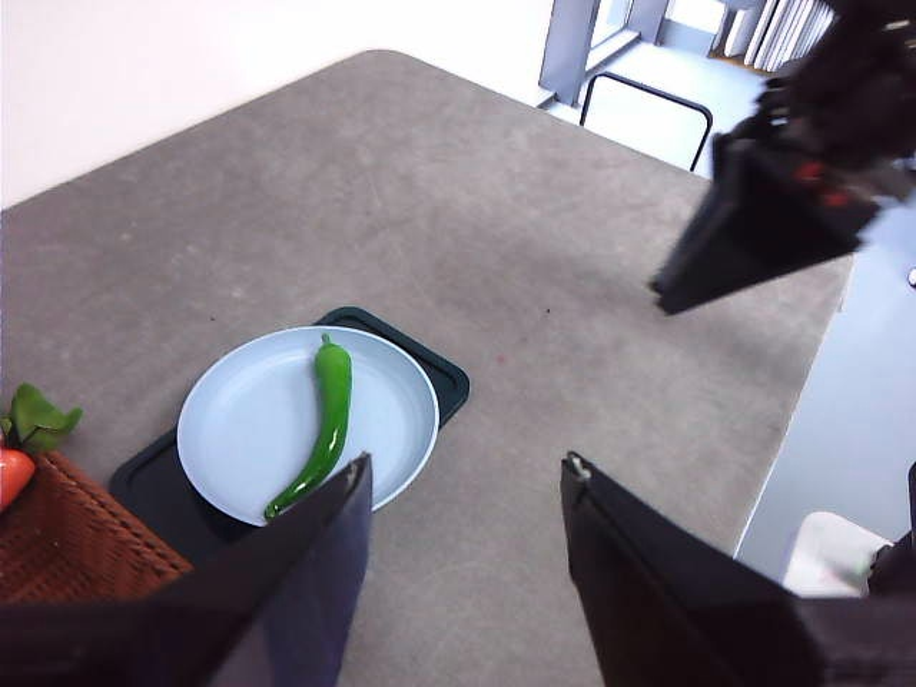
Prompt: Compute the lateral displacement of the plate near (236, 431) from the center of the fingertips.
Response: left: 18.8 centimetres

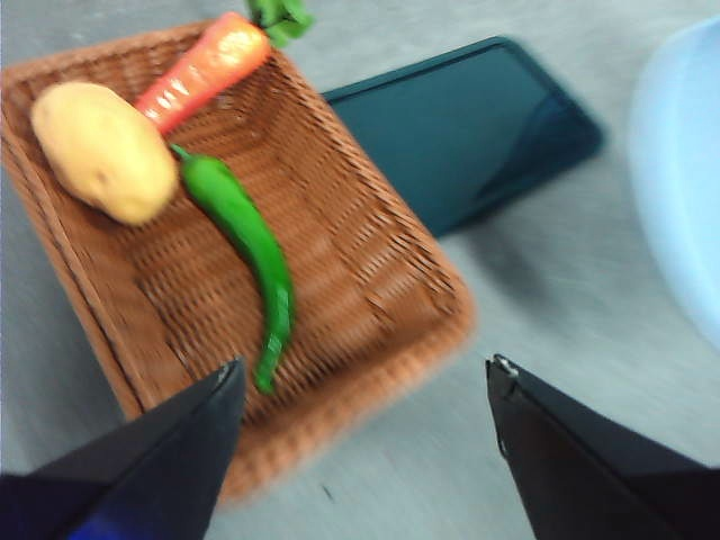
Prompt: Compute the lateral displacement of the pepper near (243, 243) from the center of the fingertips.
Response: left: 8.1 centimetres

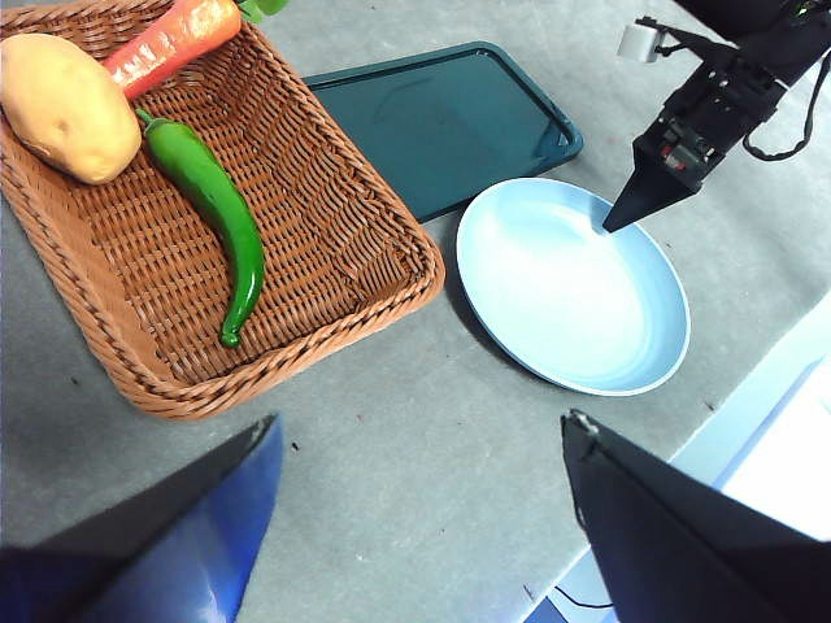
Prompt: Compute the lateral displacement of the tan potato near (59, 105) from the center of the fingertips.
Response: left: 20.4 centimetres

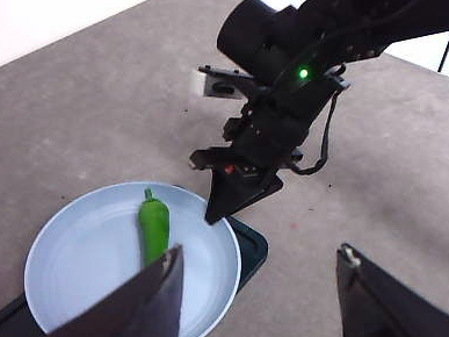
Prompt: Compute the lateral displacement of the pepper from the center of the fingertips.
Response: left: 11.3 centimetres

